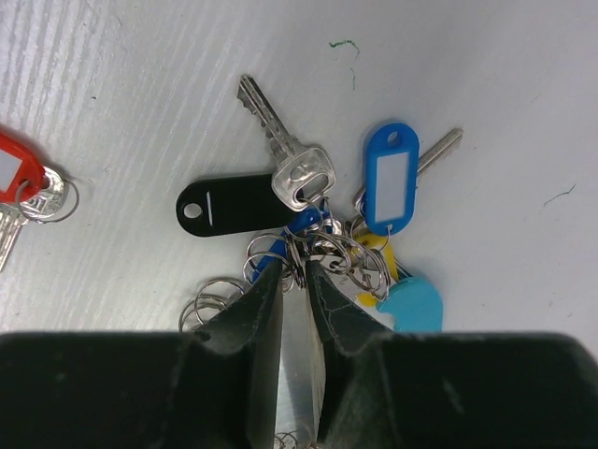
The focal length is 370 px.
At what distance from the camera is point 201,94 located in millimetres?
119

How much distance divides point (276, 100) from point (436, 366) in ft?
0.360

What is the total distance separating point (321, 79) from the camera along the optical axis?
0.125 metres

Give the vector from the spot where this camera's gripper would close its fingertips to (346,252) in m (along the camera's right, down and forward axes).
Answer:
(0.021, -0.006, 0.003)

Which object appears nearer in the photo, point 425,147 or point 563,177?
point 425,147

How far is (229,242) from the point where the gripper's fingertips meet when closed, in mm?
29

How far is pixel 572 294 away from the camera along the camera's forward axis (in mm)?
226

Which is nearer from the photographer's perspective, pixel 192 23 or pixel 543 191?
pixel 192 23

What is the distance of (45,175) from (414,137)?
0.132 meters

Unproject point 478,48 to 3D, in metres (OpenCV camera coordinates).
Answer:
(0.065, -0.065, 0.131)

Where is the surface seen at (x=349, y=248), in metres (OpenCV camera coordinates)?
(0.022, 0.010, 0.157)

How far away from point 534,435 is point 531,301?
0.228 meters

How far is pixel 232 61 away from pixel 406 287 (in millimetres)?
126

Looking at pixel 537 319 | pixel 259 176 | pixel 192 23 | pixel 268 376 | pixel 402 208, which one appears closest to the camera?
pixel 268 376

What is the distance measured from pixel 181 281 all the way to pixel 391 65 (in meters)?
0.118

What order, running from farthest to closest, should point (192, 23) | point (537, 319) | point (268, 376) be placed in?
point (537, 319)
point (192, 23)
point (268, 376)

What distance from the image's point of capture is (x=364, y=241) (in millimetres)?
161

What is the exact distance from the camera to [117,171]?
0.411ft

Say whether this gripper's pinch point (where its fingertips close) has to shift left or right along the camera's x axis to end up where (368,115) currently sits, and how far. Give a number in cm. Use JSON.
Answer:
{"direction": "right", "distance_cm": 2.8}

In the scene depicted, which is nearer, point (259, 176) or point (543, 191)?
point (259, 176)

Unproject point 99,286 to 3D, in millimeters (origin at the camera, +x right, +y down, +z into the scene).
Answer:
(-81, 25, 147)

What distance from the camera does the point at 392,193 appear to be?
0.496 ft

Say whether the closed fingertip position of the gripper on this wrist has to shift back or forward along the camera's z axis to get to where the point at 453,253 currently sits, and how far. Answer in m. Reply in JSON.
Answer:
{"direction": "forward", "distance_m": 0.034}

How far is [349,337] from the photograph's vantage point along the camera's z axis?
7.4 centimetres

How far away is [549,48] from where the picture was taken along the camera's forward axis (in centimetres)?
13.8

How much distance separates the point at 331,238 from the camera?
0.149m

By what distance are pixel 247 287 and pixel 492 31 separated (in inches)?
5.48
